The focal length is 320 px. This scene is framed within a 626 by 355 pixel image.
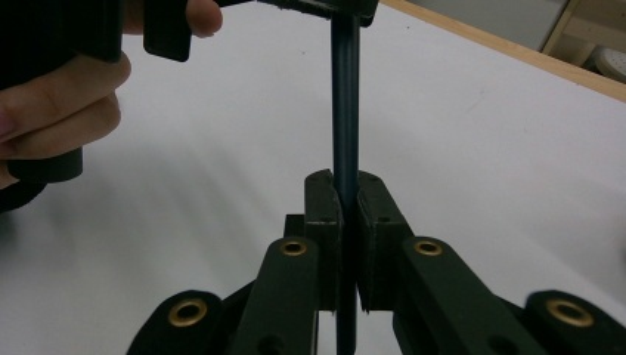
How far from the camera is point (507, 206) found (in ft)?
0.71

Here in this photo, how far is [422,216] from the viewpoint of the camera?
0.21 metres

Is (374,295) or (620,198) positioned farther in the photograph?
(620,198)

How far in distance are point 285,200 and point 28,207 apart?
168mm

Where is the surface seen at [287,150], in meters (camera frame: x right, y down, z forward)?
(-0.020, -0.021, 0.253)

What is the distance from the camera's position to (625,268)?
0.611 ft

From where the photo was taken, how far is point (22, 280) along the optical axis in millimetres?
175

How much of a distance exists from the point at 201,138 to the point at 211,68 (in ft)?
0.39

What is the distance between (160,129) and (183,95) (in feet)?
0.17

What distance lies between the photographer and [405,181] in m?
0.23

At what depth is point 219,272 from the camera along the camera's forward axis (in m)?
0.18

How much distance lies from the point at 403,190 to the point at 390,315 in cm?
9.0

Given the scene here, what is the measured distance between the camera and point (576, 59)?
1473 millimetres

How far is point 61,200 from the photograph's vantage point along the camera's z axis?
0.21 m

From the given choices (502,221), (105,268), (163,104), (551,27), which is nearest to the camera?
(105,268)

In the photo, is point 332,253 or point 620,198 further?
point 620,198

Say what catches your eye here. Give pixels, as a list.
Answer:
- brush handle [343, 96]

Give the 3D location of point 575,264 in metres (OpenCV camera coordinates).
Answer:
(0.155, 0.051, 0.188)
